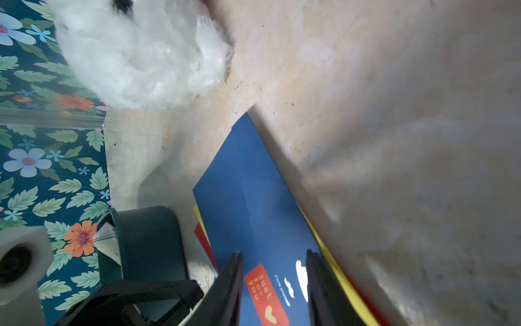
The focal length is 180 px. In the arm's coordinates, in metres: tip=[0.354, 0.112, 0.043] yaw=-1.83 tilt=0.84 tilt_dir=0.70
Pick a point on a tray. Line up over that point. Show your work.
Tray: pixel (149, 242)
Going straight down, the gripper lands at: (295, 246)
Gap right in the image ≈ -0.192 m
Gap up in the image ≈ -0.049 m, ignoring height (the point only appears above the landing spot because of the viewpoint)
Image right, in the arm's axes = (cos(yaw), sin(yaw)) = (cos(-1.83), sin(-1.83)) = (-0.256, -0.967)
Image up, in the arm's axes = (-sin(yaw), cos(yaw)) = (0.967, -0.256)
Move = gap right × image right + gap up × image up = -0.192 × (-0.256, -0.967) + (-0.049) × (0.967, -0.256) = (0.002, 0.198) m
Goal = tip + move = (0.354, 0.112) + (0.002, 0.198) = (0.356, 0.310) m
Length of the move = √(0.002² + 0.198²) = 0.198 m
Lined up already (within 0.02 m)? 0.198 ≥ 0.02, so no
